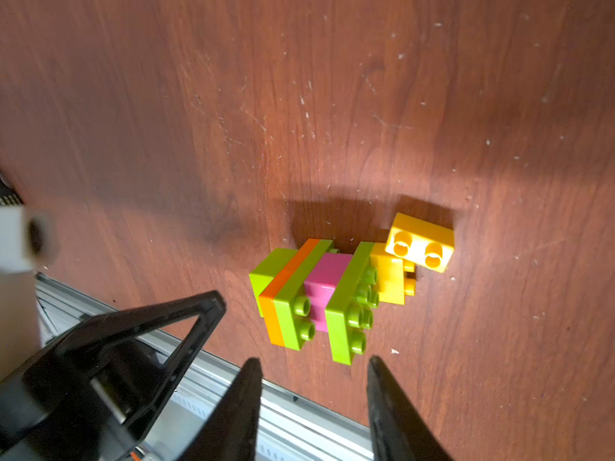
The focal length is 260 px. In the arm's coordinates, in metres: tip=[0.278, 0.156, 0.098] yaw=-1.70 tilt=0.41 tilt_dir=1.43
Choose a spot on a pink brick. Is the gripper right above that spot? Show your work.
Pink brick: pixel (321, 282)
Spot straight below the gripper: (350, 299)
Gap right in the picture ≈ -0.018 m
Gap up in the picture ≈ -0.001 m
Picture right, in the arm's axes = (cos(yaw), sin(yaw)) = (cos(-1.70), sin(-1.70)) = (-0.129, -0.992)
Picture up, in the arm's axes = (-sin(yaw), cos(yaw)) = (0.992, -0.129)
Move = gap right × picture right + gap up × picture up = -0.018 × (-0.129, -0.992) + (-0.001) × (0.992, -0.129) = (0.001, 0.018) m
New position = tip + move = (0.278, 0.156) + (0.001, 0.018) = (0.279, 0.174) m
Distance to move = √(0.001² + 0.018²) = 0.018 m
Lined up (within 0.02 m)? 0.018 < 0.02, so yes
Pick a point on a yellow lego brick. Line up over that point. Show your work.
Yellow lego brick: pixel (419, 241)
Spot straight below the gripper: (350, 299)
Gap right in the picture ≈ 0.026 m
Gap up in the picture ≈ 0.022 m
Picture right, in the arm's axes = (cos(yaw), sin(yaw)) = (cos(-1.70), sin(-1.70)) = (-0.129, -0.992)
Picture up, in the arm's axes = (-sin(yaw), cos(yaw)) = (0.992, -0.129)
Move = gap right × picture right + gap up × picture up = 0.026 × (-0.129, -0.992) + 0.022 × (0.992, -0.129) = (0.018, -0.029) m
New position = tip + move = (0.278, 0.156) + (0.018, -0.029) = (0.296, 0.127) m
Distance to move = √(0.018² + (-0.029)²) = 0.034 m
Lined up before moving (within 0.02 m)? 0.034 ≥ 0.02, so no
